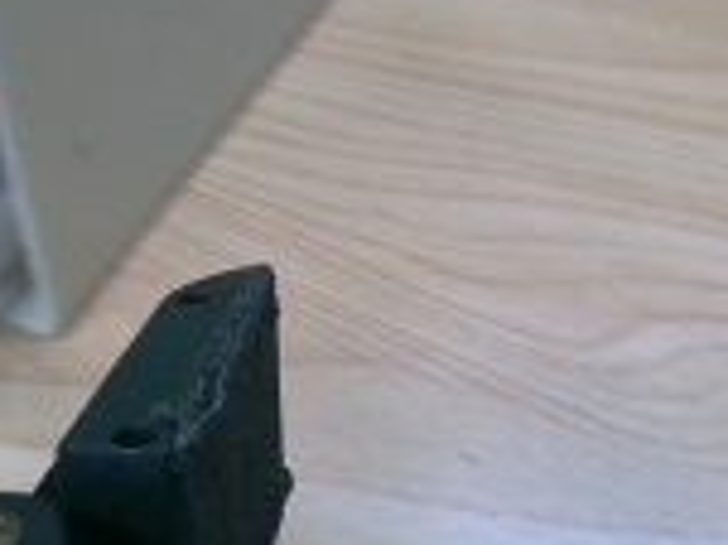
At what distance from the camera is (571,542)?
14.7 centimetres

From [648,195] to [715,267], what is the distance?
2.0 cm

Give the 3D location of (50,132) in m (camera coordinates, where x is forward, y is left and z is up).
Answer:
(0.166, 0.048, 0.021)

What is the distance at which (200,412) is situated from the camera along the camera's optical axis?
0.260 ft

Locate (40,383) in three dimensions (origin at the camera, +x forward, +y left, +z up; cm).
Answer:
(17.8, 5.3, -1.9)

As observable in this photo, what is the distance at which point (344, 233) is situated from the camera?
19.0 cm

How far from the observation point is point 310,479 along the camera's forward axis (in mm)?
159

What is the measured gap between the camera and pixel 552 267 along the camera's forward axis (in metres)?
0.18

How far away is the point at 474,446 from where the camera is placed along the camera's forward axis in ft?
0.52

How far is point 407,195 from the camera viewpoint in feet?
0.64

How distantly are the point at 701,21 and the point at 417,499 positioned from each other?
0.12 m

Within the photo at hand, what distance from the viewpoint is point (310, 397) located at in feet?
0.55

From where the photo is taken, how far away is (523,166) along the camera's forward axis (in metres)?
0.20

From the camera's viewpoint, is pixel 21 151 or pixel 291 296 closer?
pixel 21 151

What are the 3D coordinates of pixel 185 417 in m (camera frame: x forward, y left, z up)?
(0.077, 0.013, -0.011)

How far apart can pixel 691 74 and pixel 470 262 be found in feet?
0.21

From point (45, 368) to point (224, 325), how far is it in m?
0.10

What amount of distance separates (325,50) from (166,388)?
5.97 inches

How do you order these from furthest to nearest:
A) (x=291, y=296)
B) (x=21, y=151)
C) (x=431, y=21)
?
(x=431, y=21), (x=291, y=296), (x=21, y=151)

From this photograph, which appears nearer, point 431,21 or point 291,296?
point 291,296

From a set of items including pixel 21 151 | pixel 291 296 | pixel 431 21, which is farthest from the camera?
pixel 431 21

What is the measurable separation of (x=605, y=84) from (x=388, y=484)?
0.314 ft
